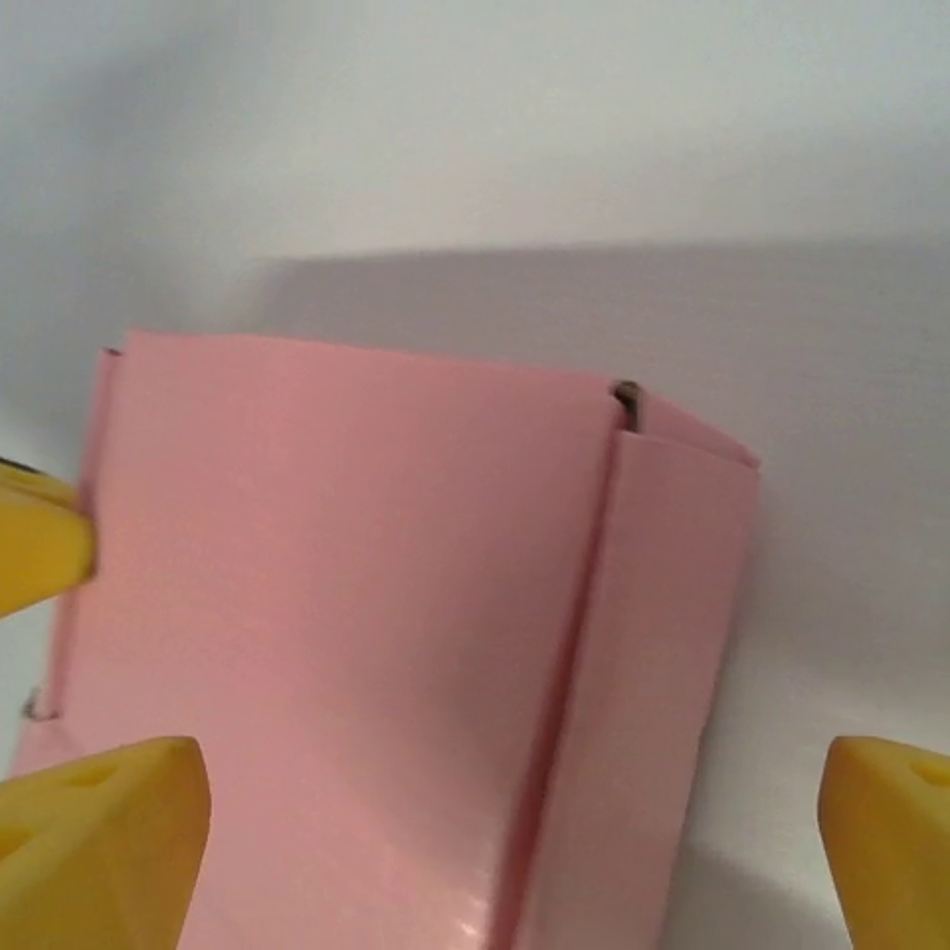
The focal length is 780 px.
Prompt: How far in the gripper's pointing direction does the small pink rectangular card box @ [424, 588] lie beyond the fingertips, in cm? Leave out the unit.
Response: 2.1

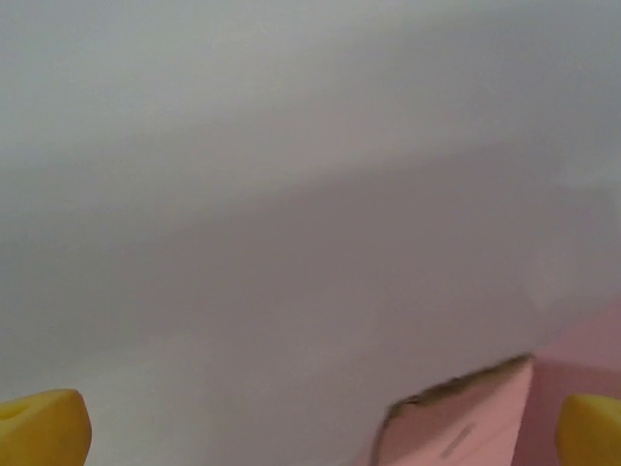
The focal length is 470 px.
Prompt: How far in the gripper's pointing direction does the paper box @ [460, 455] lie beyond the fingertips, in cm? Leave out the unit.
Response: 8.1

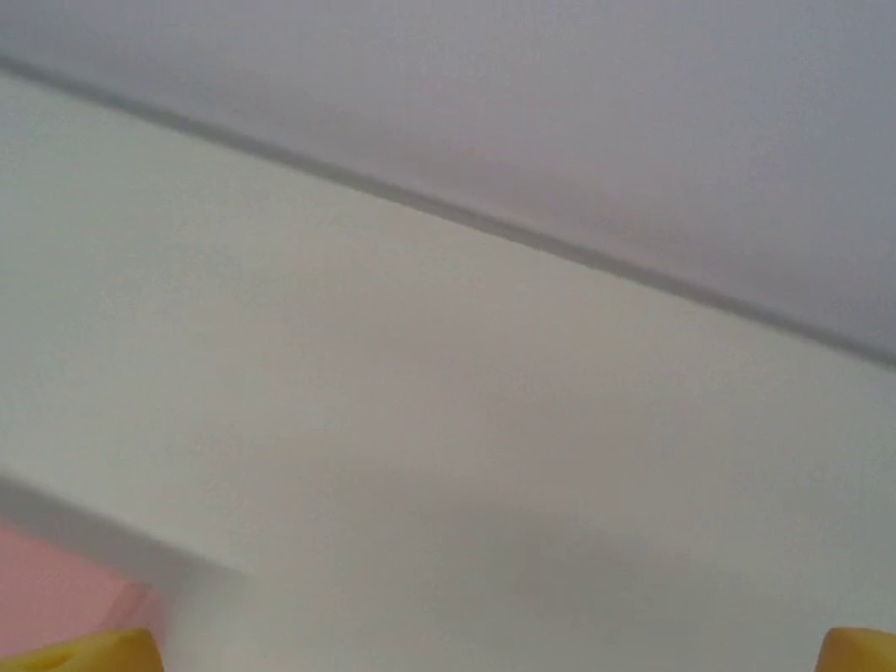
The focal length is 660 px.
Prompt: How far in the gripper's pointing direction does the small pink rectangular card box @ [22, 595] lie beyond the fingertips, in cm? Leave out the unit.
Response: 13.2

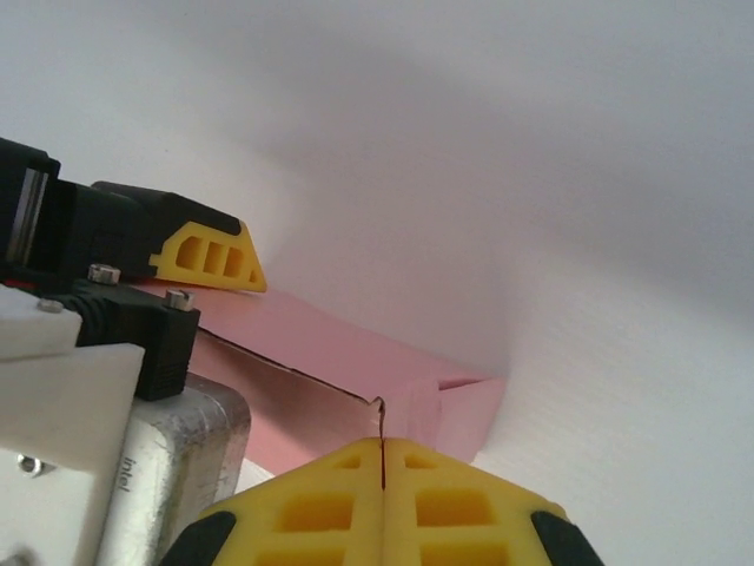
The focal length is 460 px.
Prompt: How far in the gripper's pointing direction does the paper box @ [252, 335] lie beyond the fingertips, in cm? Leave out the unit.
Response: 4.3

